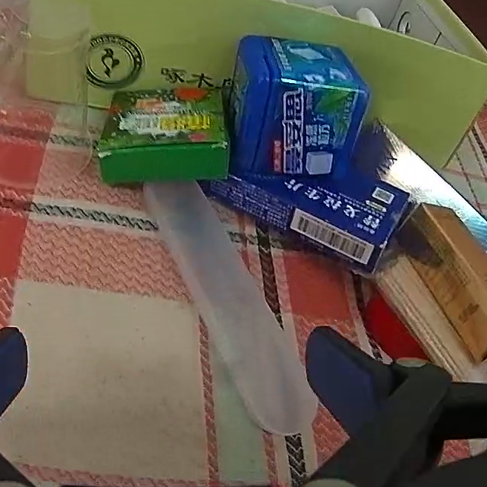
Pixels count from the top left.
(1) Sorting the image centre and the green pack at (158, 136) by x ascending, which comes first, the object or the centre?
Solution: the object
(2) If air were blown at the brown box at (475, 296) from the outside inward toward the photo's middle, which way would the brown box at (475, 296) be pushed, left or right?
Solution: left
